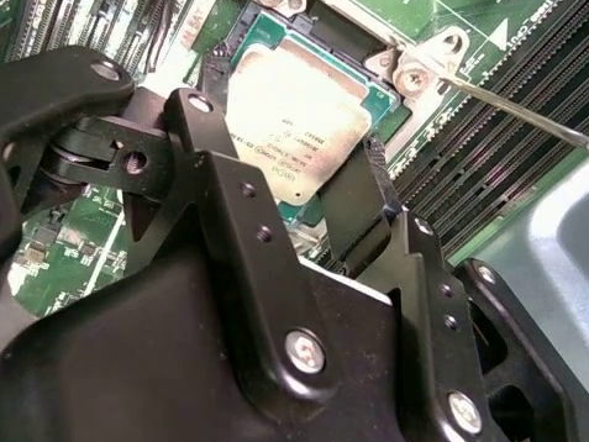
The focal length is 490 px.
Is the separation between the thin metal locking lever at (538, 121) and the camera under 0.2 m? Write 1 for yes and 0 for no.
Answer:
1
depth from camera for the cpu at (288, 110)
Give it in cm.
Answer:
13.8
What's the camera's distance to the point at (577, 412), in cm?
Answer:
9.8
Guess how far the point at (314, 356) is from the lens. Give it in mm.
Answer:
69
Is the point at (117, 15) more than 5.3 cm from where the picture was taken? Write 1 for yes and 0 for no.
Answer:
1
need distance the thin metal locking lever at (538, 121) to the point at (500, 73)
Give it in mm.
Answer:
42
